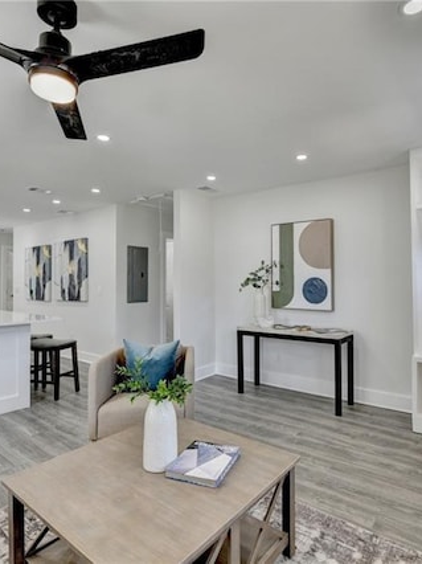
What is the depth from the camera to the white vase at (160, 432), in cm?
161.4
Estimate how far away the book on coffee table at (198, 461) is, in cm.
160.9
